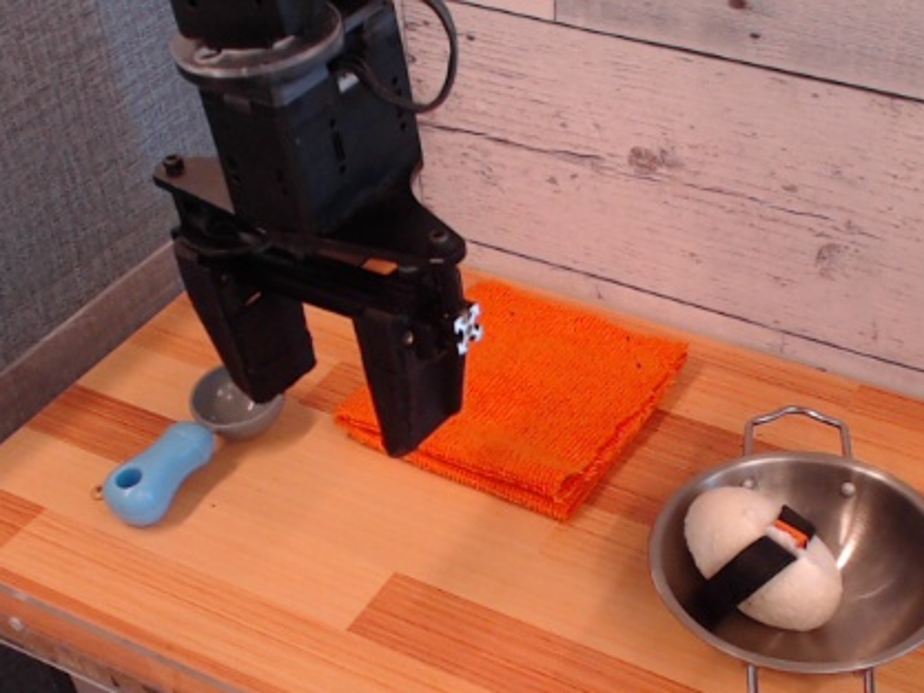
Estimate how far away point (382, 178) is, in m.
0.35
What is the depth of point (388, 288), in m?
0.34
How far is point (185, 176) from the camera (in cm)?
36.6
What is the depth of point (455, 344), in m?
0.34
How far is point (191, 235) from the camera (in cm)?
37.0
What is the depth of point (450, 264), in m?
0.33
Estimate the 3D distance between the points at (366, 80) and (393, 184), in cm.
2.8
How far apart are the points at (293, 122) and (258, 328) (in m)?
0.08
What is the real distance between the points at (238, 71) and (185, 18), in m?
0.02
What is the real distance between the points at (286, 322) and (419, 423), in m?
0.07
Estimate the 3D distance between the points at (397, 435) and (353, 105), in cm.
8.5
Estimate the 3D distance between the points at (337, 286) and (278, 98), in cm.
5.4
